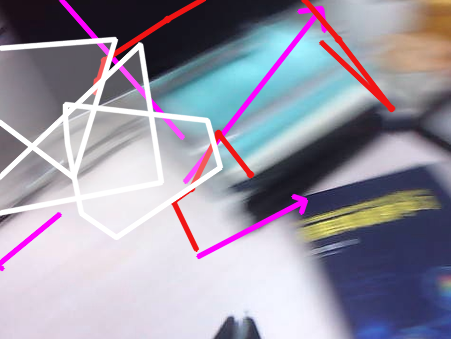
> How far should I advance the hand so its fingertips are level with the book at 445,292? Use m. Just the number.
0.251
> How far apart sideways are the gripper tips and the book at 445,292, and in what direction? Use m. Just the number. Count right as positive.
+0.170
